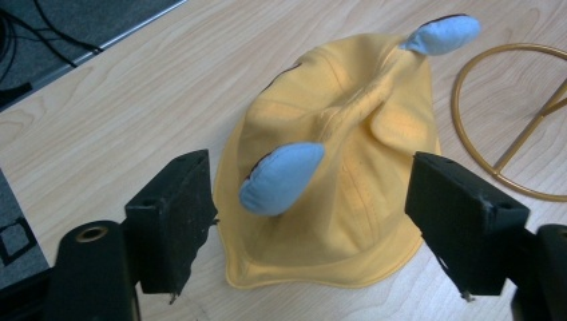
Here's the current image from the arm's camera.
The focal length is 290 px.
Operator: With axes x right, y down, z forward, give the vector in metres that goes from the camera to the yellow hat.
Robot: (0.023, -0.014, 0.136)
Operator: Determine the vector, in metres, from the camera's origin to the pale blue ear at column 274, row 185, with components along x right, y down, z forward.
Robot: (-0.004, 0.010, 0.117)
